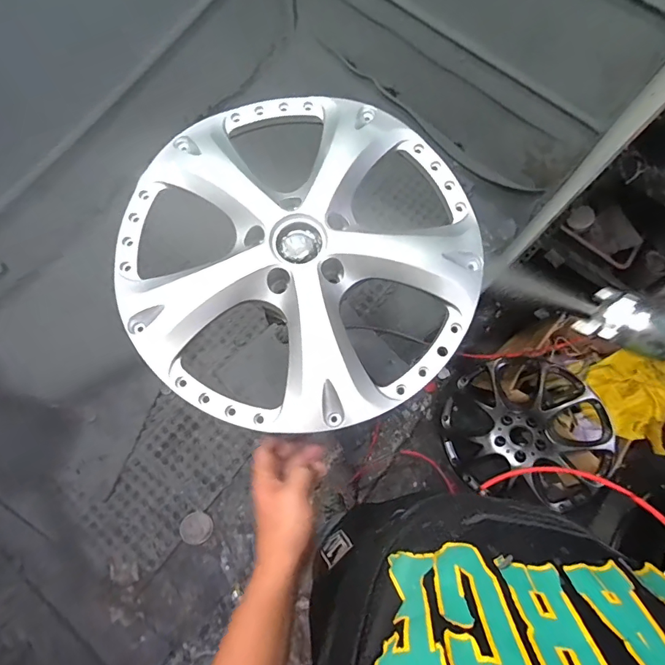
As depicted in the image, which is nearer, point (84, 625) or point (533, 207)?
point (84, 625)

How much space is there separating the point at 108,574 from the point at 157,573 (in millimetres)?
154

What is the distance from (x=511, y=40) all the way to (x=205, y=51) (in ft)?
4.03

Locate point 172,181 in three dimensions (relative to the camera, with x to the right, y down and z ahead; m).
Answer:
(-0.210, -0.199, 0.564)

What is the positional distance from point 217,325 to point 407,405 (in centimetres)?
73.8

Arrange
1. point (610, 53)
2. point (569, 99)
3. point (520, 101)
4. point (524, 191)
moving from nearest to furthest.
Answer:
1. point (610, 53)
2. point (569, 99)
3. point (520, 101)
4. point (524, 191)

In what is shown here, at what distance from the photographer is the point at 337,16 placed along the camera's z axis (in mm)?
1775

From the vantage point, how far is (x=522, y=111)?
1.40 m

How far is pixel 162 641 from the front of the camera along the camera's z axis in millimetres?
1265

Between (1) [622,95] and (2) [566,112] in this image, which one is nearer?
(1) [622,95]

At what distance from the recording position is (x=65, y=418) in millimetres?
1469

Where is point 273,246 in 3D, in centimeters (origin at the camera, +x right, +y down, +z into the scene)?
(-7.4, -10.7, 53.5)

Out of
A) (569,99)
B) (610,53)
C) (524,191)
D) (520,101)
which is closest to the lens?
(610,53)

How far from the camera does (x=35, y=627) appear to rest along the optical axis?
3.824 feet

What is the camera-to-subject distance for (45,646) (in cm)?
111.1

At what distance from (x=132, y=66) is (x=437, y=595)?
2.03 meters

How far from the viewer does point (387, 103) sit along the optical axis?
1771mm

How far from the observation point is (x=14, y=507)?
4.568ft

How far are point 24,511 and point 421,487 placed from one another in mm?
1295

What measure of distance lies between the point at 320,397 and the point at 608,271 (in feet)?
3.48

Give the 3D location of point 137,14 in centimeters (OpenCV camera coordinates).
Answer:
(-71.9, -117.4, 158.4)

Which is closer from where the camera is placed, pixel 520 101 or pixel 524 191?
pixel 520 101

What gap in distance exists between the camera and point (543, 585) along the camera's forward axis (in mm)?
306
